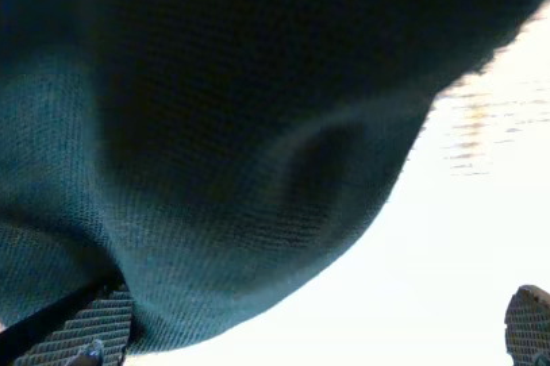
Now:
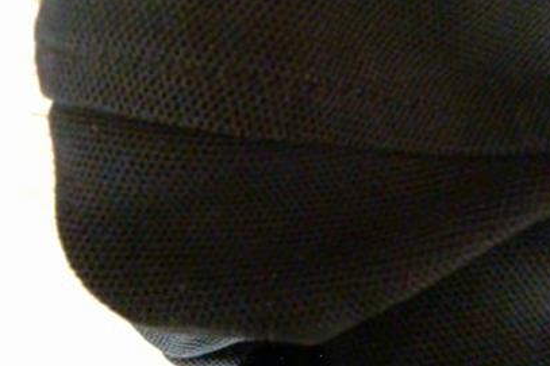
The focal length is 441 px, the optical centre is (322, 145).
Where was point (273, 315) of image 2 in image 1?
on the gripper
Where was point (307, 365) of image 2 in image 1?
on the gripper
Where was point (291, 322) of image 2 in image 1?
on the gripper
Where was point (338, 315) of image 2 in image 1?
on the gripper
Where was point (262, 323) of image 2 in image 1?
on the gripper
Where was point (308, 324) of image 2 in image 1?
on the gripper
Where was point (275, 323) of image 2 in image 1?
on the gripper
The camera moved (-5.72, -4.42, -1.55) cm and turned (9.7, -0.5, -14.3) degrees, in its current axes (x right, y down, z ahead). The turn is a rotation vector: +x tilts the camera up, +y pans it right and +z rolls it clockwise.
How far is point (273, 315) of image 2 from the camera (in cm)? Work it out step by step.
In image 1: it moves with the camera, so can't triangulate
Depth ≈ 6.7 cm
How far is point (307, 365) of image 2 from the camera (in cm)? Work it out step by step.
In image 1: it moves with the camera, so can't triangulate
Depth ≈ 6.5 cm
